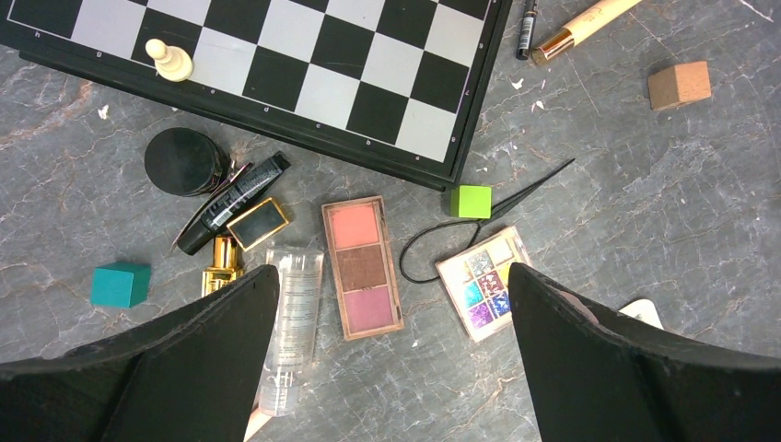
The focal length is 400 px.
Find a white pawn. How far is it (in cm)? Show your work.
Location: (173, 61)
Edge pixels: (161, 76), (173, 46)
Apparent span = sqrt((173 - 161)^2 + (76 - 46)^2) = 32 px
True span: about 2.1 cm
Depth = focal length * true span / apparent span = 400 * 2.1 / 32 = 26.2 cm
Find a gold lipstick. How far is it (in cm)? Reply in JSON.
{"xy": [220, 262], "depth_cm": 28.1}
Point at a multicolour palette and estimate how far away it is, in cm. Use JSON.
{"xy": [483, 282], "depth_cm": 32.0}
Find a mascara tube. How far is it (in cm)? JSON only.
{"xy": [235, 201], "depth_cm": 27.9}
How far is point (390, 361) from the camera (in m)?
0.317
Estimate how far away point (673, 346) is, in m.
0.072
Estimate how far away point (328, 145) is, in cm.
27.0
